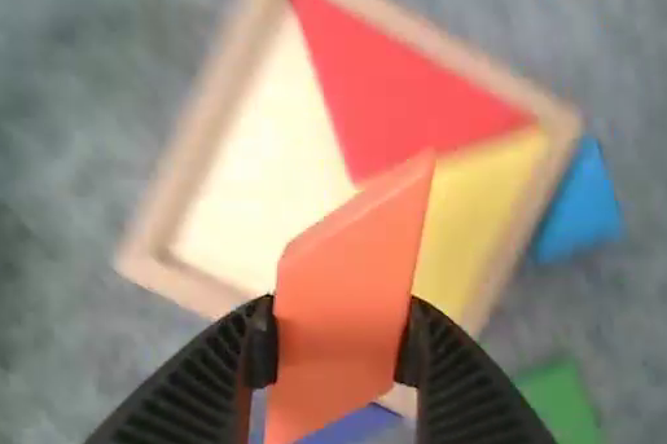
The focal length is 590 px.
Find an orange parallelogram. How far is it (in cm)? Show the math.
Pixel: (345, 280)
Opposite edges: (274, 290), (406, 314)
Size in pixels = √((406 - 274)² + (314 - 290)²) = 134 px
Actual size ≈ 2.8 cm
Distance = focal length · actual size / size in pixels = 590 · 2.8 / 134 = 12.3 cm
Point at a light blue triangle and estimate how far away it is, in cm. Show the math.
Pixel: (578, 215)
Opposite edges: (555, 195), (621, 226)
Size in pixels = √((621 - 555)² + (226 - 195)²) = 73 px
Actual size ≈ 2.5 cm
Distance = focal length · actual size / size in pixels = 590 · 2.5 / 73 = 20.2 cm
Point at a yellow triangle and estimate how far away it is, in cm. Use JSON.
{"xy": [481, 209], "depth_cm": 20.3}
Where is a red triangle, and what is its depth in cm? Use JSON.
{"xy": [384, 92], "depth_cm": 19.8}
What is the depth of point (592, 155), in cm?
20.5
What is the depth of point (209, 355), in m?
0.104
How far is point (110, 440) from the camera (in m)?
0.083
